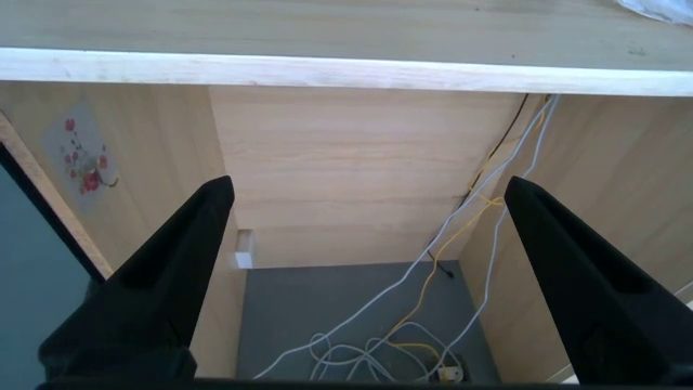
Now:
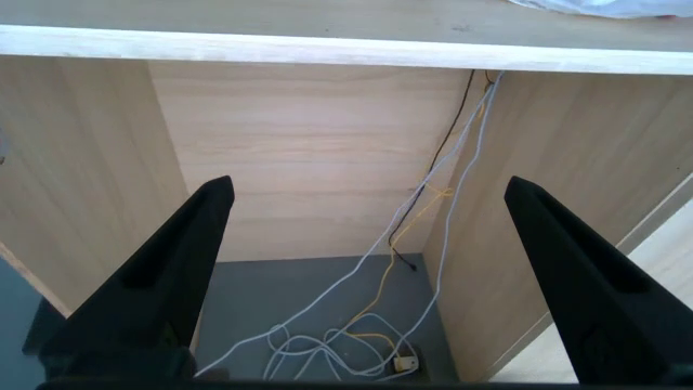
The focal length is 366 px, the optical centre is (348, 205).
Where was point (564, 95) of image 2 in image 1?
[645, 106]
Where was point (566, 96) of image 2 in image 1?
[648, 107]
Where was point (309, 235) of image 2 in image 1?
[347, 243]
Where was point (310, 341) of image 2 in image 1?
[352, 351]
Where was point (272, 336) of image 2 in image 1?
[314, 346]
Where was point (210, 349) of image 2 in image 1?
[254, 359]
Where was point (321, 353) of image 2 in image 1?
[364, 363]
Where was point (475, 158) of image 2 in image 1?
[528, 167]
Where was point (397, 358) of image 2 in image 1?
[442, 368]
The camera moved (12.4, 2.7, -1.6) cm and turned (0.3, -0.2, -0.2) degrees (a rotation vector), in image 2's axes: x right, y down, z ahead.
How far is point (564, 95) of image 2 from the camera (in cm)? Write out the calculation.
Match in image 1: (645, 106)
Lens distortion: small
With the camera's turn undone = (645, 106) rotated by (-0.3, 0.2, 0.2) degrees = (647, 109)
Shift in x = 647 - 564 = 83 px
Pixels from centre = 647 - 348 = 299 px
Depth = (focal length · move right - pixels from centre · move ahead) / shift = (366 · 12.4 - 299 · (-1.6)) / 83 = (4538.4 - (-478.4)) / 83 = 5016.8 / 83 = 60.4 cm
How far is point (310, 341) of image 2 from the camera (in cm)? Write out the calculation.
Match in image 1: (352, 351)
Lens distortion: small
With the camera's turn undone = (352, 351) rotated by (-0.3, 0.2, 0.2) degrees = (353, 353)
Shift in x = 353 - 310 = 43 px
Pixels from centre = 353 - 348 = 5 px
Depth = (focal length · move right - pixels from centre · move ahead) / shift = (366 · 12.4 - 5 · (-1.6)) / 43 = (4538.4 - (-8)) / 43 = 4546.4 / 43 = 105.7 cm
